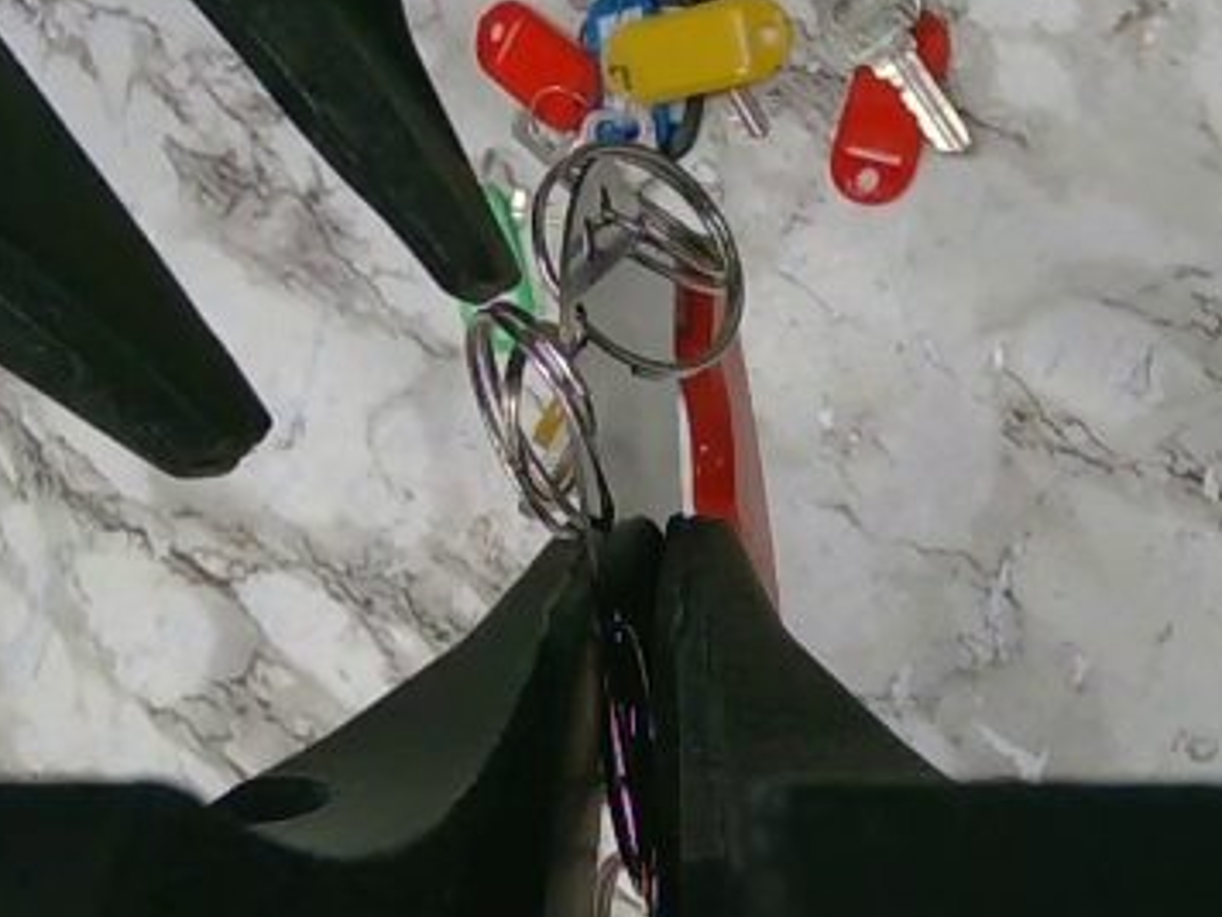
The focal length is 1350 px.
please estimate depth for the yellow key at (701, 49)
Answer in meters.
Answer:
From the viewpoint of this photo, the yellow key at (701, 49) is 0.342 m away.
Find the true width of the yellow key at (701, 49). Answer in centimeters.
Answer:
The yellow key at (701, 49) is roughly 2.3 cm across.
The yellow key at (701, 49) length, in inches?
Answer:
The true length of the yellow key at (701, 49), not its pixel size, is 2.0 in.
